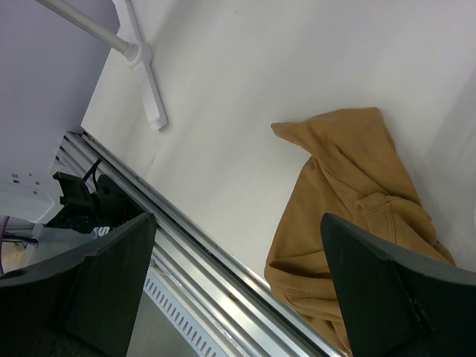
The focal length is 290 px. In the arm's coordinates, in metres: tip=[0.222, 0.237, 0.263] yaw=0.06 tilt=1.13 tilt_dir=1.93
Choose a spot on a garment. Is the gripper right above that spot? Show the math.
Garment: pixel (354, 178)
Where the gripper would land: (348, 226)
Offset right in the image: about 0.019 m
Offset up in the image: about 0.052 m
Image right, in the arm's axes = (cos(yaw), sin(yaw)) = (cos(0.06), sin(0.06)) = (0.998, 0.060)
Image up, in the arm's axes = (-sin(yaw), cos(yaw)) = (-0.060, 0.998)
Move = offset right * image right + offset up * image up = 0.019 * (0.998, 0.060) + 0.052 * (-0.060, 0.998) = (0.016, 0.053) m
Goal = tip + move = (0.222, 0.237) + (0.016, 0.053) = (0.238, 0.290) m
Length of the move = sqrt(0.016^2 + 0.053^2) = 0.055 m
Lined up (within 0.02 m)? 0.055 >= 0.02, so no
